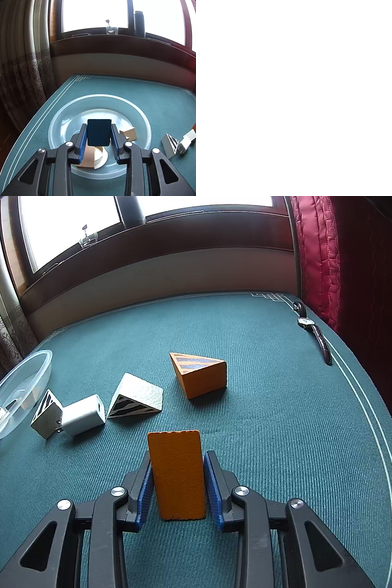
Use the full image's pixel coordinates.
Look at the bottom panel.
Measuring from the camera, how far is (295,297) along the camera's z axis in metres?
0.354

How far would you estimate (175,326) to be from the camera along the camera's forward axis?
0.288 metres

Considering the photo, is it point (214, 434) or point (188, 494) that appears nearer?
point (188, 494)

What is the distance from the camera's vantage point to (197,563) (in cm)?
7.4

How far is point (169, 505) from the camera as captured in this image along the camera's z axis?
3.74 inches

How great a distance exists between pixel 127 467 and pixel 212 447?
6.7 centimetres

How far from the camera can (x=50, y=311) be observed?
0.504 metres

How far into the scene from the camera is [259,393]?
0.164 m

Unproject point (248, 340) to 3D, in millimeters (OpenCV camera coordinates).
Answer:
(69, -68, 230)

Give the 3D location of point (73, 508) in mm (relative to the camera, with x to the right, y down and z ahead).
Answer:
(-51, 48, 54)

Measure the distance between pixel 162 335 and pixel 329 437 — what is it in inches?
9.96

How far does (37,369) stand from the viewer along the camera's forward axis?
0.930 ft

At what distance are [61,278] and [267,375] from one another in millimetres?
686

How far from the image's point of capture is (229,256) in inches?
15.01

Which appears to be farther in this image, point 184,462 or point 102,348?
point 102,348

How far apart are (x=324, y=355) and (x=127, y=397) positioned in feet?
0.733

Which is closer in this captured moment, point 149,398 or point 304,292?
point 149,398

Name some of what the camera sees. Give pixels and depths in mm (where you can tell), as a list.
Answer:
- striped orange wedge [201, 374]: 156 mm
- wristwatch [314, 332]: 209 mm
- bowl [40, 365]
- white charger [82, 414]: 145 mm
- grey striped wedge [137, 398]: 155 mm
- red curtain [317, 250]
